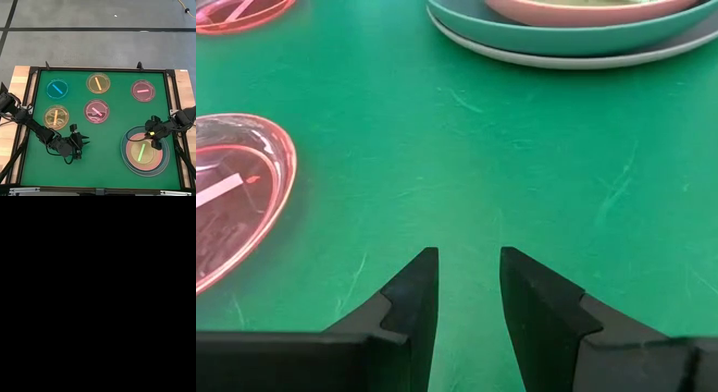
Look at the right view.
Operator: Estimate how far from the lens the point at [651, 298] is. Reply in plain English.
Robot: It's 148 millimetres away.
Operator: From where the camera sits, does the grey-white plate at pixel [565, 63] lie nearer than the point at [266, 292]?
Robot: No.
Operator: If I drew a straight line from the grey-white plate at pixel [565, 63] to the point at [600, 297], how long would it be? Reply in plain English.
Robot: Around 157 millimetres.
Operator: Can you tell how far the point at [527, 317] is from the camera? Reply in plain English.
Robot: About 82 millimetres.
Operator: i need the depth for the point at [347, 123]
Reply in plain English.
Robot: About 239 millimetres from the camera.
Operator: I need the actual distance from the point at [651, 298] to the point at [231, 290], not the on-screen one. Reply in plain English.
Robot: Around 189 millimetres, point to point.
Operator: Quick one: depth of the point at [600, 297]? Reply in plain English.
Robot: Around 150 millimetres.
